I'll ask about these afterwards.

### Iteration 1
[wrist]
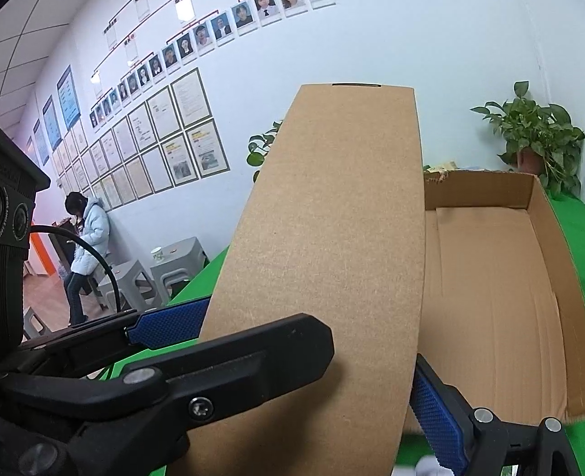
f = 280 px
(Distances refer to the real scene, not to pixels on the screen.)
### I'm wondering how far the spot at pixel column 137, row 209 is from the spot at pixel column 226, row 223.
Taking depth into account, the spot at pixel column 226, row 223 and the spot at pixel column 137, row 209 are 0.95 meters apart.

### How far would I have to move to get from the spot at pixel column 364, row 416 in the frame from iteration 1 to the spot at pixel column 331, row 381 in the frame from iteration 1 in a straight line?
The actual distance between the spot at pixel column 364, row 416 in the frame from iteration 1 and the spot at pixel column 331, row 381 in the frame from iteration 1 is close to 0.02 meters.

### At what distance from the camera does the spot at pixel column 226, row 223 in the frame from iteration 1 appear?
Relative to the camera, the spot at pixel column 226, row 223 in the frame from iteration 1 sits at a depth of 1.81 meters.


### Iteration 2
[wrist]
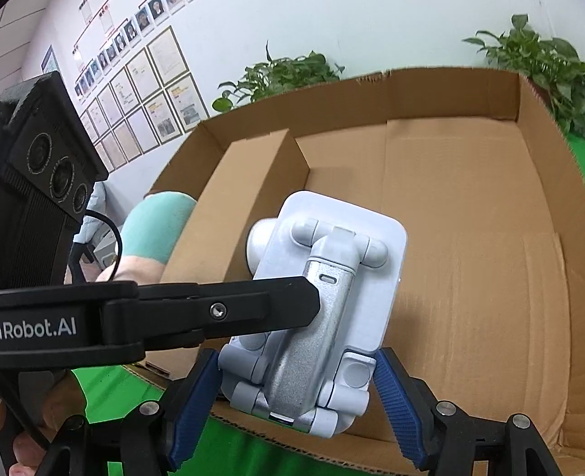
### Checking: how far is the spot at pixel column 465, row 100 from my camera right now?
The distance between the lens and the spot at pixel column 465, row 100 is 0.24 meters.

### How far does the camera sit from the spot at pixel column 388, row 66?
The distance from the camera to the spot at pixel column 388, row 66 is 0.86 meters.


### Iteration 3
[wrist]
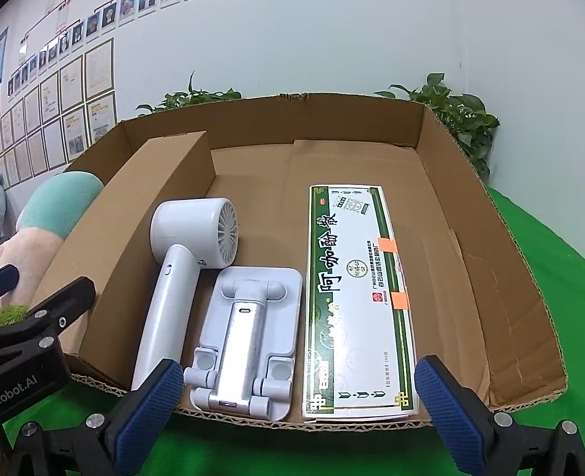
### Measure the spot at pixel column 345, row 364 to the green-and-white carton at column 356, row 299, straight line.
From the spot at pixel column 345, row 364 to the green-and-white carton at column 356, row 299 it is 0.04 meters.

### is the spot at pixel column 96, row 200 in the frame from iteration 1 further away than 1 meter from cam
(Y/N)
Y

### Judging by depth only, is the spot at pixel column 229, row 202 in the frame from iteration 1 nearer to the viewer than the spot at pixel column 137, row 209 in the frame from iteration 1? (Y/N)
Y

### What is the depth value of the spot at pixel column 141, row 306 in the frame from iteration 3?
Looking through the camera, the spot at pixel column 141, row 306 in the frame from iteration 3 is about 0.17 meters away.

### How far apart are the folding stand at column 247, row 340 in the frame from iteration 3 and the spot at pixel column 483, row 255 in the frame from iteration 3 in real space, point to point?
In the real scene, the folding stand at column 247, row 340 in the frame from iteration 3 and the spot at pixel column 483, row 255 in the frame from iteration 3 are separated by 0.18 meters, point to point.

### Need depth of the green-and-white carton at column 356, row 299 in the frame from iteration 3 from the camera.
Measured from the camera, the green-and-white carton at column 356, row 299 in the frame from iteration 3 is 0.15 meters away.

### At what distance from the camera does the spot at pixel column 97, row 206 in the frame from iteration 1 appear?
From where the picture was taken, the spot at pixel column 97, row 206 in the frame from iteration 1 is about 2.30 meters away.

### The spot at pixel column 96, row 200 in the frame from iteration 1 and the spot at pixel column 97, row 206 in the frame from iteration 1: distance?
The real-world distance between the spot at pixel column 96, row 200 in the frame from iteration 1 and the spot at pixel column 97, row 206 in the frame from iteration 1 is approximately 0.06 meters.

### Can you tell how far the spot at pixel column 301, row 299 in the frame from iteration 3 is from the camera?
The depth at the spot at pixel column 301, row 299 in the frame from iteration 3 is 0.19 meters.

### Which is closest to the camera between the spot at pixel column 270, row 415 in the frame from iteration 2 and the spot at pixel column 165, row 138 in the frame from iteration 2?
Of the spot at pixel column 270, row 415 in the frame from iteration 2 and the spot at pixel column 165, row 138 in the frame from iteration 2, nearest the camera position is the spot at pixel column 270, row 415 in the frame from iteration 2.

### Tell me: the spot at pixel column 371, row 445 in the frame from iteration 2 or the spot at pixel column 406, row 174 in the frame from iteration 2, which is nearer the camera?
Between the spot at pixel column 371, row 445 in the frame from iteration 2 and the spot at pixel column 406, row 174 in the frame from iteration 2, the one closer to the camera is the spot at pixel column 371, row 445 in the frame from iteration 2.

